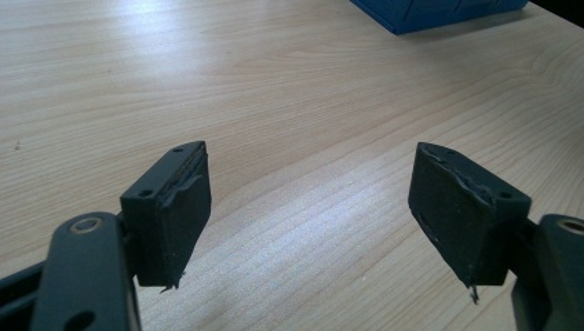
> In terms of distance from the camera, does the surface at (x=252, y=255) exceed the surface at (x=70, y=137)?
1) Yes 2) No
2) No
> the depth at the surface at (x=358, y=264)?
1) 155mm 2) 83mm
1) 155mm
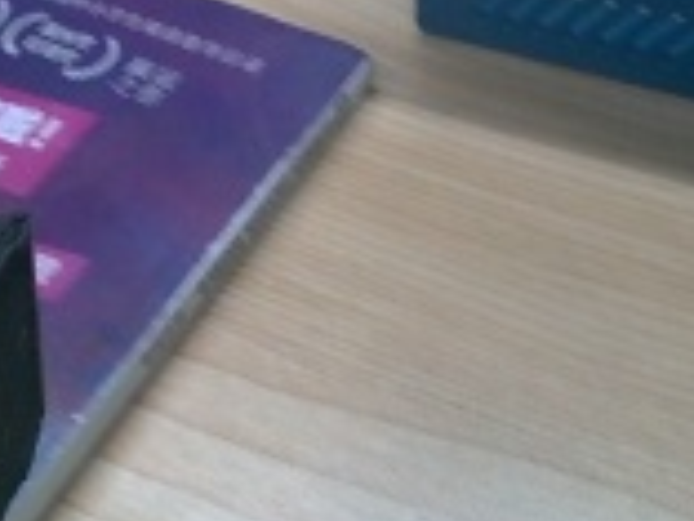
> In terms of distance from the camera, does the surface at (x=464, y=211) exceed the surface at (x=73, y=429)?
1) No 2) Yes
2) Yes
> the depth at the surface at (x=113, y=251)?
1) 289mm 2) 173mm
2) 173mm
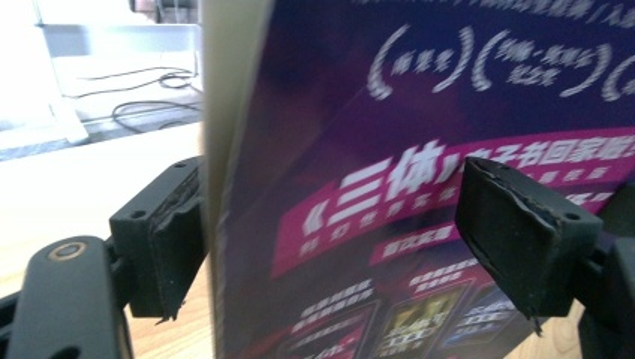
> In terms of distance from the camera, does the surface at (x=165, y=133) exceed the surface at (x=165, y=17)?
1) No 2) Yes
1) No
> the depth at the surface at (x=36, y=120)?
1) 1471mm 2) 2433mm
1) 1471mm
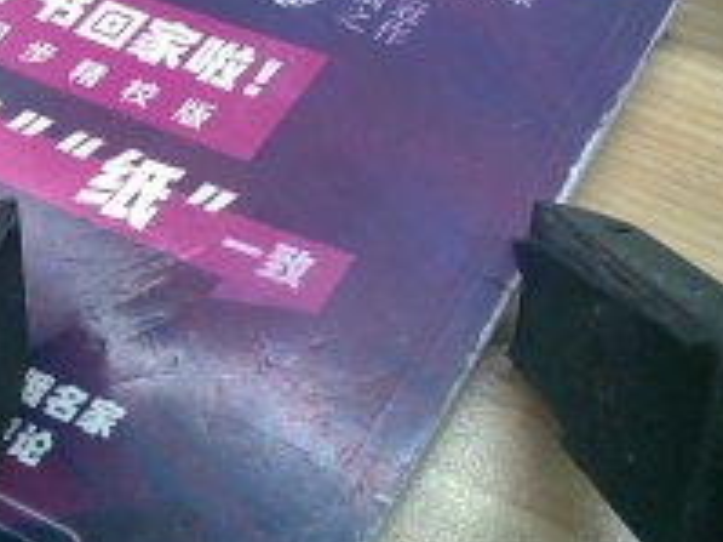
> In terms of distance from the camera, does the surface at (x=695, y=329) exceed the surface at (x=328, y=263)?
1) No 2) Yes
1) No
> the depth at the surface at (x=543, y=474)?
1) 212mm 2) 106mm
2) 106mm
